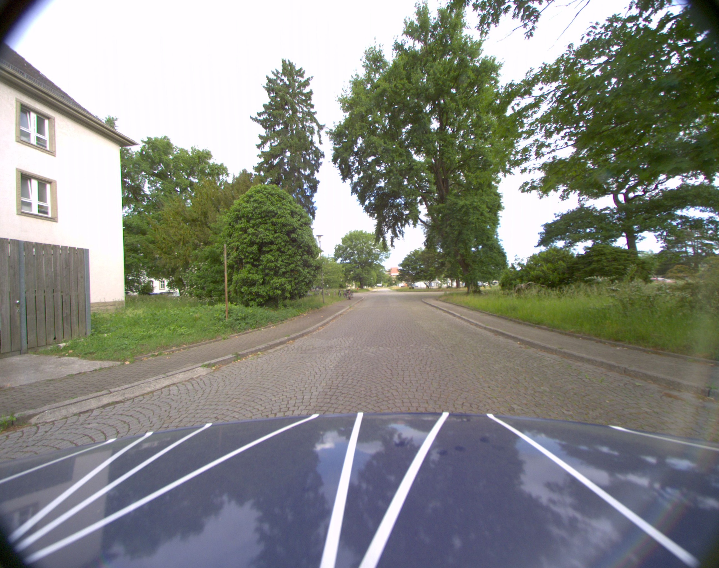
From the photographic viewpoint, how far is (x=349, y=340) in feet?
26.0

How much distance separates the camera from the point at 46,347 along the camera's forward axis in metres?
5.99

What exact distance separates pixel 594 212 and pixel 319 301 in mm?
23995

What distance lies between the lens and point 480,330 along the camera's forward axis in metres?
9.18

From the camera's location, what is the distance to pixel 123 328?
737cm

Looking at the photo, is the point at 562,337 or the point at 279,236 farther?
the point at 279,236

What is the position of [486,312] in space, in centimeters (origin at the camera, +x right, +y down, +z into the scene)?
(615, 126, 1238)

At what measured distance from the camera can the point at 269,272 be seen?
12592 millimetres

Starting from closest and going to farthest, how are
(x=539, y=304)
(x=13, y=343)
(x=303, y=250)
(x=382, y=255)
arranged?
(x=13, y=343)
(x=539, y=304)
(x=303, y=250)
(x=382, y=255)

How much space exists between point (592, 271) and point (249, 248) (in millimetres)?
18672

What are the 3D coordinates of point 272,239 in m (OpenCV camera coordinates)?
(-4.28, -2.31, 12.28)

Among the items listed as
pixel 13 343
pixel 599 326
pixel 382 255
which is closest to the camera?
pixel 13 343

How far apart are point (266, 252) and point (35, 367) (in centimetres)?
812

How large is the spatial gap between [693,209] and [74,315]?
28535 millimetres

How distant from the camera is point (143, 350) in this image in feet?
20.0

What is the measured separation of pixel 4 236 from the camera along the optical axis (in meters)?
11.7

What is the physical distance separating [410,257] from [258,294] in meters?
61.2

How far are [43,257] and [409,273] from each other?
211 feet

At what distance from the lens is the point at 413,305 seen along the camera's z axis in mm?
20272

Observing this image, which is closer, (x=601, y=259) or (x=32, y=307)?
(x=32, y=307)

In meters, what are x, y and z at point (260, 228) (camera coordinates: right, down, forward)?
(-4.85, -2.82, 12.24)

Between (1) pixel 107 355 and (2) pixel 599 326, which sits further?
(2) pixel 599 326

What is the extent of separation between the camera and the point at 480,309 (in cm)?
1343
